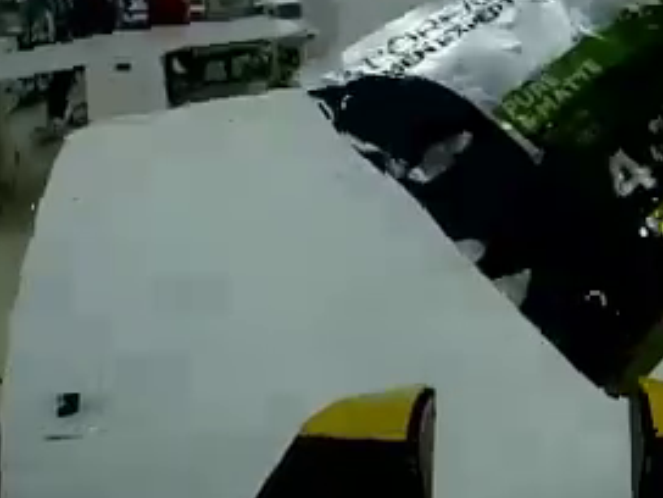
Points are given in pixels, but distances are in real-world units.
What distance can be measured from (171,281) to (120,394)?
0.483 ft

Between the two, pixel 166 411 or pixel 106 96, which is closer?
pixel 166 411

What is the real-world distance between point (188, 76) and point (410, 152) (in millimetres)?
4367

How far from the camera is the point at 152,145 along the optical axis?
2.758ft

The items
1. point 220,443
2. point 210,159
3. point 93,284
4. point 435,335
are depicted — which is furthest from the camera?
point 210,159

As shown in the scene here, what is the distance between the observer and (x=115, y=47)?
230.4 centimetres

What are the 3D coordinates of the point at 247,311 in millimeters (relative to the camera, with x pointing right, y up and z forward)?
(-74, -53, 437)

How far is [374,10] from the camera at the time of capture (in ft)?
8.912

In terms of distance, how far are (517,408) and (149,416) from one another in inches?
9.81

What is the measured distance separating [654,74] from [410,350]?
28.5cm

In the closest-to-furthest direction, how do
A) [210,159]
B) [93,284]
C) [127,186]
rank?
[93,284]
[127,186]
[210,159]

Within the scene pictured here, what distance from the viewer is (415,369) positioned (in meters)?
0.353

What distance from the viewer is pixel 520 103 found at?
0.418ft

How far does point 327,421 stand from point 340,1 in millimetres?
2890

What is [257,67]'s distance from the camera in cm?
410.5

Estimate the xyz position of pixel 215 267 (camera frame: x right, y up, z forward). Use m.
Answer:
(-0.115, -0.021, 0.500)

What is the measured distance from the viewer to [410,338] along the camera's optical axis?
1.255ft

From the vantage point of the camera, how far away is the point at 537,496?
0.803ft

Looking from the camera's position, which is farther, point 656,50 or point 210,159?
point 210,159

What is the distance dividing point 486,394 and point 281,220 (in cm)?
32.2

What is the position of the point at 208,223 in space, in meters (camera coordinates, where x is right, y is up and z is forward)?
(-0.143, 0.024, 0.583)

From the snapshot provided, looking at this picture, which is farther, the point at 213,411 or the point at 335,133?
the point at 335,133

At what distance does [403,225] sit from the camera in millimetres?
536
